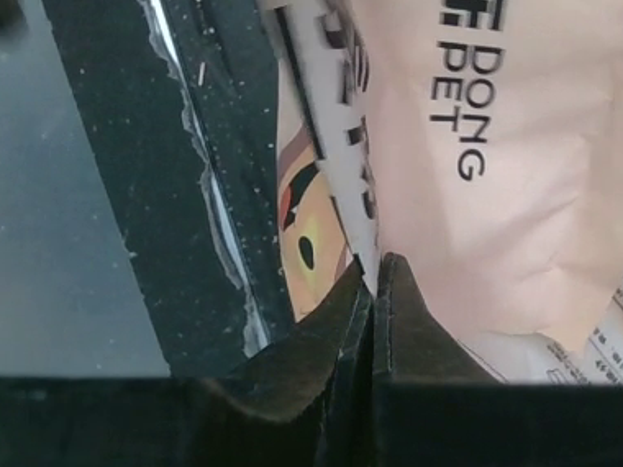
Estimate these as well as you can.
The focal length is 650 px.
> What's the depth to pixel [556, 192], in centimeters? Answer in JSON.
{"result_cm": 14.8}
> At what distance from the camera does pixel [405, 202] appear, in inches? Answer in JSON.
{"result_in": 5.5}
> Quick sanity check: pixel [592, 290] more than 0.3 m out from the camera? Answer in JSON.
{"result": false}
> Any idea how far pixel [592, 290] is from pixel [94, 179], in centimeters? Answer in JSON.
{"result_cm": 24.4}
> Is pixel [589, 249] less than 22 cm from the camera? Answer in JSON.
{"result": true}
